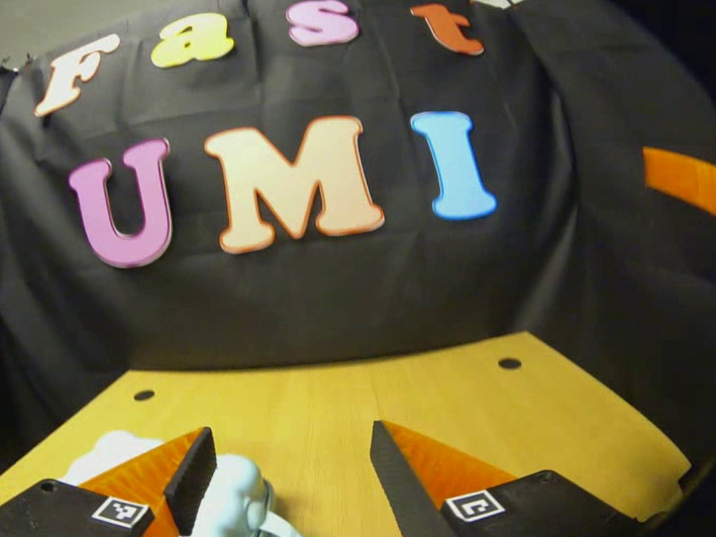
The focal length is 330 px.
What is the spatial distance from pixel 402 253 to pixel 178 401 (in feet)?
1.969

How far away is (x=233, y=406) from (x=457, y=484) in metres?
0.586

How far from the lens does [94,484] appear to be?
0.056 metres

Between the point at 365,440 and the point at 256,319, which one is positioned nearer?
the point at 365,440

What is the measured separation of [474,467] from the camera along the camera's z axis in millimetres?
93

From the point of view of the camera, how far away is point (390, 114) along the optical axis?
0.622 meters

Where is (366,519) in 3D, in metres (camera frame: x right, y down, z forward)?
(0.033, 0.342, 0.283)

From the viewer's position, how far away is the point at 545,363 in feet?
2.010

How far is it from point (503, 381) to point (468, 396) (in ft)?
0.313

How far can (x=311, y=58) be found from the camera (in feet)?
1.893

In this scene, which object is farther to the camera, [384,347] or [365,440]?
[384,347]

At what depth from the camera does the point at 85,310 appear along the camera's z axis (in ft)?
1.945

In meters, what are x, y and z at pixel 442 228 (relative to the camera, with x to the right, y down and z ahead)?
(0.185, -0.098, 0.680)

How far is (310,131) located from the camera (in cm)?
59.2

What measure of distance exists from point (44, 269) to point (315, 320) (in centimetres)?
73.4

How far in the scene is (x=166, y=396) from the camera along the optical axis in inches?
22.33

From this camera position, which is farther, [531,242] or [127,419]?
[531,242]

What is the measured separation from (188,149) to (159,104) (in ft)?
0.529

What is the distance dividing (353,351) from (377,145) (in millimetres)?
517

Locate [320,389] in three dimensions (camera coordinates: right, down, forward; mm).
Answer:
(-68, 277, 611)

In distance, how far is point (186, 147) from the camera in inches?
21.94
